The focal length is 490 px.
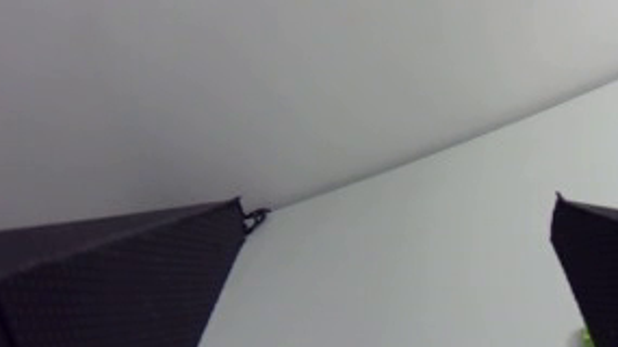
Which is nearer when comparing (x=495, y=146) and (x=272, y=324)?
(x=272, y=324)

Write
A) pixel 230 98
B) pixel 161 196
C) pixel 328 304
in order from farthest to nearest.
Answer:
pixel 161 196 → pixel 230 98 → pixel 328 304

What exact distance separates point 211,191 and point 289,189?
16.0 cm

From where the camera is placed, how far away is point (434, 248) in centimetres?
56.9

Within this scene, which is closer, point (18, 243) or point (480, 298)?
point (18, 243)

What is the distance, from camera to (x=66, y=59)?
90.8cm

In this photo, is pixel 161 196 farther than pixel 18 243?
Yes

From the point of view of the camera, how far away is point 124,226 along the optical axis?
82 millimetres

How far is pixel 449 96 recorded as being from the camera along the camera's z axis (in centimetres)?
79.2

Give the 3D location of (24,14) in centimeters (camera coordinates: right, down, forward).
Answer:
(-62.4, -30.1, 89.2)

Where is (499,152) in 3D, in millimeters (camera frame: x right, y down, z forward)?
(285, -26, 702)

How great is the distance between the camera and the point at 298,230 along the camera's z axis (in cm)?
81.1

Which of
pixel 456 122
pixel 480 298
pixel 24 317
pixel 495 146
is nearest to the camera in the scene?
pixel 24 317

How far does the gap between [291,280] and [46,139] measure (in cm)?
68.8

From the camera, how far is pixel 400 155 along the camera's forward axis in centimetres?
85.5

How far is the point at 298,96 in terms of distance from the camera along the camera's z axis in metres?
0.845

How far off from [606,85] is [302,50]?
0.521 meters

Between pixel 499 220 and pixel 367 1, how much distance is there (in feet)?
1.354

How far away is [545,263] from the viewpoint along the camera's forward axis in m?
0.440

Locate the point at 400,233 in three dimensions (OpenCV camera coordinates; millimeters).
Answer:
(119, 81, 646)

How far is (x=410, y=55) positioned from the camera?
30.55 inches

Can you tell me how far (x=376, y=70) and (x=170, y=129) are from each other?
40.8 centimetres
